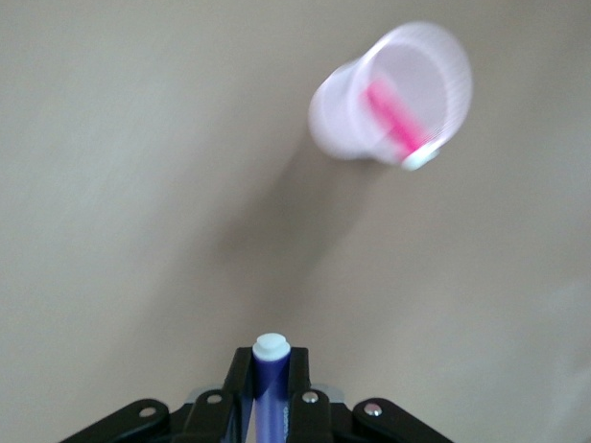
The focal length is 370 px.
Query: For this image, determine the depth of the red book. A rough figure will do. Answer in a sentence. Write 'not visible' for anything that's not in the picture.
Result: not visible
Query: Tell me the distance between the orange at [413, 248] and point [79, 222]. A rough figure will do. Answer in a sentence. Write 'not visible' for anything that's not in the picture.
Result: not visible
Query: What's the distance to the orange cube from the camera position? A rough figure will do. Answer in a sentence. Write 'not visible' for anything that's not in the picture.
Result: not visible
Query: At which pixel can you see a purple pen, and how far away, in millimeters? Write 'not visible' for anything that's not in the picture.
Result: [270, 403], 142mm
